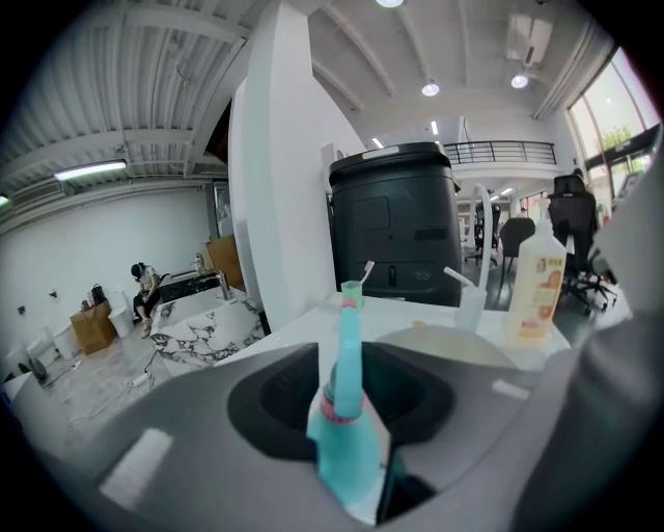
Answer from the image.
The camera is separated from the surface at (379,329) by 395 mm.
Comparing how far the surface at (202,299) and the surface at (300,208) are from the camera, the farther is the surface at (202,299).
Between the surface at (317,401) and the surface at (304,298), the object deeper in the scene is the surface at (304,298).
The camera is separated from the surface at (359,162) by 518 mm.
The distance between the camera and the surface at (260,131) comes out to 398 mm.
